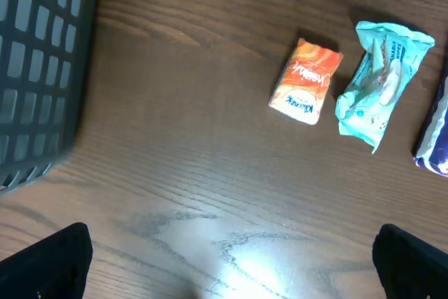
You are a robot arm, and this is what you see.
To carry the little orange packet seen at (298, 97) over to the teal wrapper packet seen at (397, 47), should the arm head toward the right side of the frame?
yes

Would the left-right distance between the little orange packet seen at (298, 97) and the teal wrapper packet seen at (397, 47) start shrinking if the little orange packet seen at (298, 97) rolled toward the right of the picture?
yes

